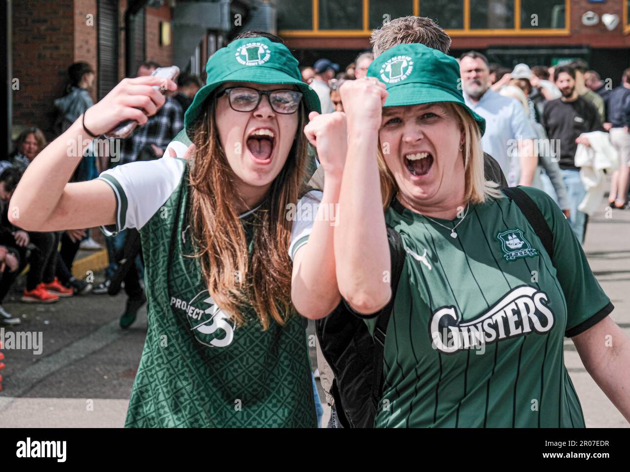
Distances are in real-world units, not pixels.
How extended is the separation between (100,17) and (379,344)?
1174 centimetres

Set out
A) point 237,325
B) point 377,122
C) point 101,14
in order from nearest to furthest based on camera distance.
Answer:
point 377,122 < point 237,325 < point 101,14

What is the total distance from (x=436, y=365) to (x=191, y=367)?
0.66m

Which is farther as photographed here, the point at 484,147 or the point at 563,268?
the point at 484,147

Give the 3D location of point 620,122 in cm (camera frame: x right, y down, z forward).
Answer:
(563, -209, 1692)

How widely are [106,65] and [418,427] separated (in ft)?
39.4

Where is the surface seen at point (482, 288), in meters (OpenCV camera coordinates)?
(0.42, 0.13, 2.29)

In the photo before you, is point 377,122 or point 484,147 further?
point 484,147

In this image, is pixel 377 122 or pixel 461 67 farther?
pixel 461 67

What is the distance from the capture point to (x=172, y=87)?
7.53ft

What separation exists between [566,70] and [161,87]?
932 centimetres

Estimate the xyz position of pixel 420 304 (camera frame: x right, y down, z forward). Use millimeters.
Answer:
(259, 168, 2253)

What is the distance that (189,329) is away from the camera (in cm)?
246

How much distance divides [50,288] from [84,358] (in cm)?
266

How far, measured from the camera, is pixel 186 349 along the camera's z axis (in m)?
2.44

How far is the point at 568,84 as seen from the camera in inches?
435

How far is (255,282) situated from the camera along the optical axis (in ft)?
8.10

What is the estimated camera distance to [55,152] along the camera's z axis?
2.21m

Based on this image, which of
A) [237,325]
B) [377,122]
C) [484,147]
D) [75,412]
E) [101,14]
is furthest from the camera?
[101,14]

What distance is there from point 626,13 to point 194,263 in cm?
3095

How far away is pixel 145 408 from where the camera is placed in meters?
2.52

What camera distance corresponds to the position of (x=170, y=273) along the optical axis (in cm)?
247
